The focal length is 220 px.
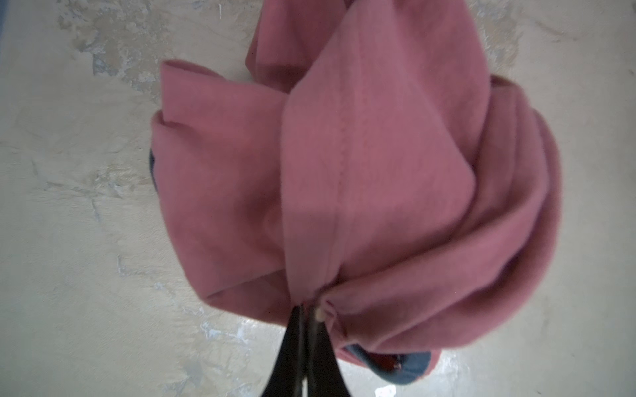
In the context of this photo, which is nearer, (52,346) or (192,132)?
(192,132)

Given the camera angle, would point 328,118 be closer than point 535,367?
Yes

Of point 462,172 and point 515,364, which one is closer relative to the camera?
point 462,172

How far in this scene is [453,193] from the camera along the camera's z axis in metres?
0.071

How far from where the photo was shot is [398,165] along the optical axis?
7.0 cm

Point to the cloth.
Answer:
(361,179)

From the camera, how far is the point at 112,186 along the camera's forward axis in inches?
7.35

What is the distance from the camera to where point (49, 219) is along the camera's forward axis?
18.8cm

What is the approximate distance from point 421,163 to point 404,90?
22mm

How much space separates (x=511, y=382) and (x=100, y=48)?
1.379 ft

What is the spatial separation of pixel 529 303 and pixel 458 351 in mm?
65

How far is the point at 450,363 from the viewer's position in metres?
0.175

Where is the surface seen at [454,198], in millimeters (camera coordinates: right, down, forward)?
(48, 2, 72)

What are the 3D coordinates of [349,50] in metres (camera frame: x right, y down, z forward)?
(0.013, -0.040, 0.067)

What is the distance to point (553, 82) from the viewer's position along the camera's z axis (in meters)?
0.176

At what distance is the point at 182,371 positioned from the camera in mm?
181

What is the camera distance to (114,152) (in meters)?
0.187

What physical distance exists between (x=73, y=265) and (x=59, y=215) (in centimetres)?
4.1
